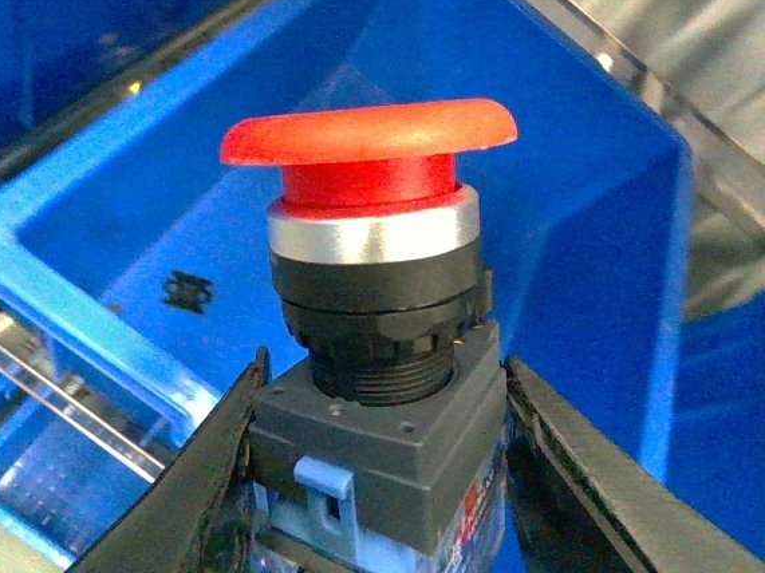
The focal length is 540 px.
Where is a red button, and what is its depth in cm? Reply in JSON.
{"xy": [370, 146], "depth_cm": 6.4}
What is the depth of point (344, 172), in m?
0.069
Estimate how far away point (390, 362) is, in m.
0.074
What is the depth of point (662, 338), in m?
0.353
